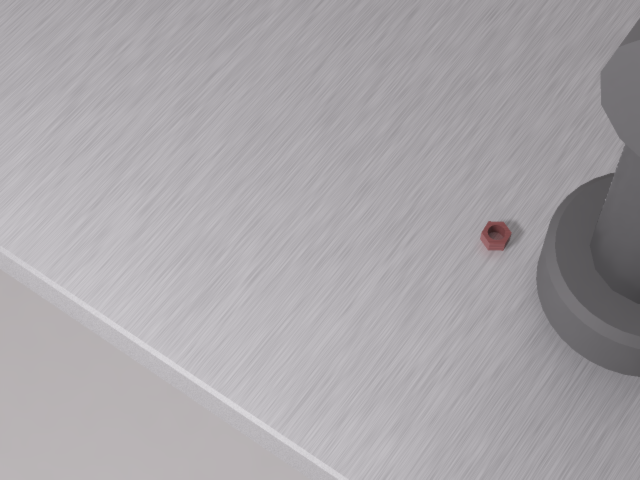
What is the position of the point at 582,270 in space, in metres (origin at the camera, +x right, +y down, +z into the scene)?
(0.118, 0.014, 0.557)

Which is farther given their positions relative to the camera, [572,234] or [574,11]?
[574,11]

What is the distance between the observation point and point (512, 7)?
0.685 metres

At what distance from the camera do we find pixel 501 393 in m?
0.565

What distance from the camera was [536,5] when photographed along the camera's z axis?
0.686 meters

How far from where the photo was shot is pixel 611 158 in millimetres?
632

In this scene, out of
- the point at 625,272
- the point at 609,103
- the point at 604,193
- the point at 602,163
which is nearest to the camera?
the point at 609,103

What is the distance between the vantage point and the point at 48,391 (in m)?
1.352

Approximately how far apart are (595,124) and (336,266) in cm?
16.0

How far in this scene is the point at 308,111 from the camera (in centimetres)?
64.8

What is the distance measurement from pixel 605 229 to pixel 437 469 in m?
0.128

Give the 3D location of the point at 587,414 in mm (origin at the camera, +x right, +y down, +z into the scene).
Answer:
(121, 79, 560)

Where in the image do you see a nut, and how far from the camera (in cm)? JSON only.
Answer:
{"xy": [499, 229], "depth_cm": 60.7}

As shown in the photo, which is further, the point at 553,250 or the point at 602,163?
the point at 602,163

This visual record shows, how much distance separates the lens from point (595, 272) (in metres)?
0.556

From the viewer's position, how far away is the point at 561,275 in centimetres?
55.6

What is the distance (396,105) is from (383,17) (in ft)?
0.199
